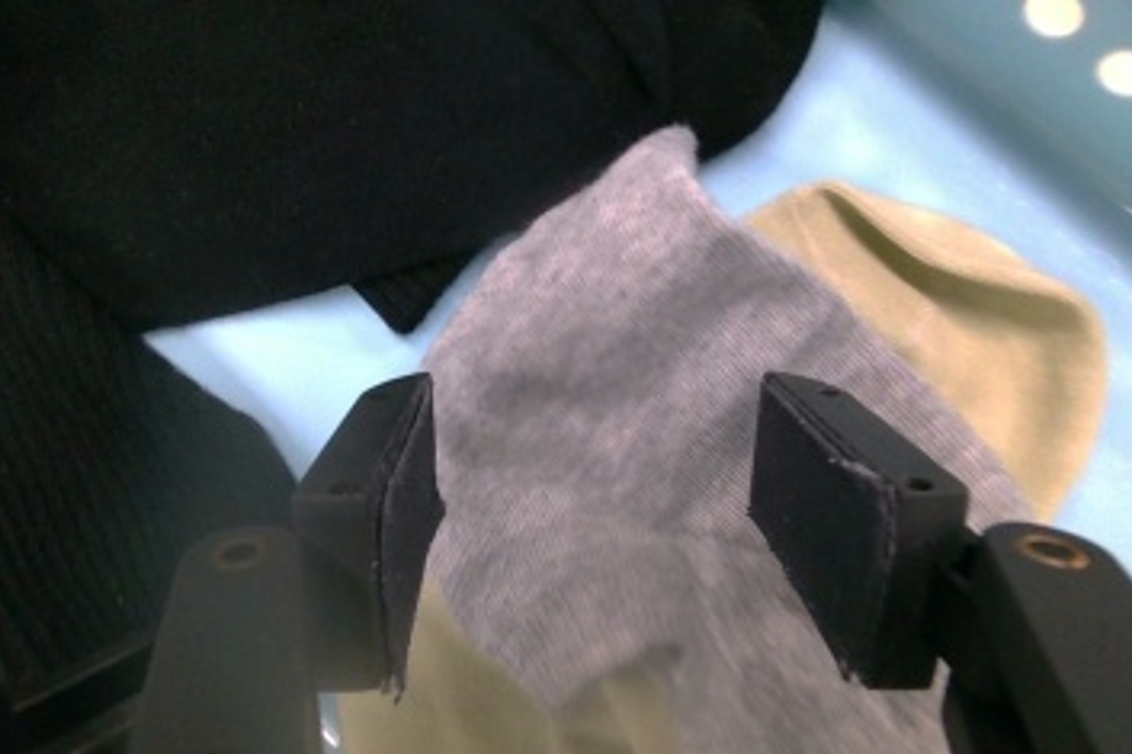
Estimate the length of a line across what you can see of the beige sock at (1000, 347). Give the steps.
True size ~ 6.0 cm
Endpoints: (835, 180), (1094, 442)
Size in the image = sqrt((1094 - 835)**2 + (442 - 180)**2) = 368 px
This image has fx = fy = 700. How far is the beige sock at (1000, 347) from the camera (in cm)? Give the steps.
Distance = focal length * true size / size in the image = 700 * 6.0 / 368 = 11.4 cm
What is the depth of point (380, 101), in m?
0.131
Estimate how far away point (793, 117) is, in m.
0.131
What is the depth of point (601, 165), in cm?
12.5
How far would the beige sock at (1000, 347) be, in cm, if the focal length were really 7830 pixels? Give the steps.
Distance = focal length * true size / size in the image = 7830 * 6.0 / 368 = 127.7 cm
